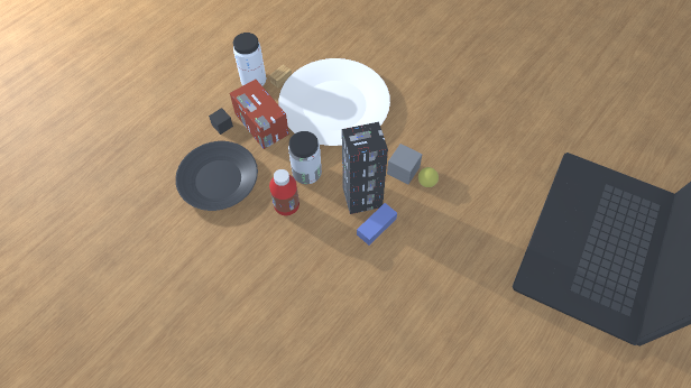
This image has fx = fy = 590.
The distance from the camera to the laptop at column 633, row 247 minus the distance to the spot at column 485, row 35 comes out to -0.31 m.
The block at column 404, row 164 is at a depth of 1.23 m.
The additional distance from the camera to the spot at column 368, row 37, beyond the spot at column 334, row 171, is 0.20 m.
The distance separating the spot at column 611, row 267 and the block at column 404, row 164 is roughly 0.45 m.
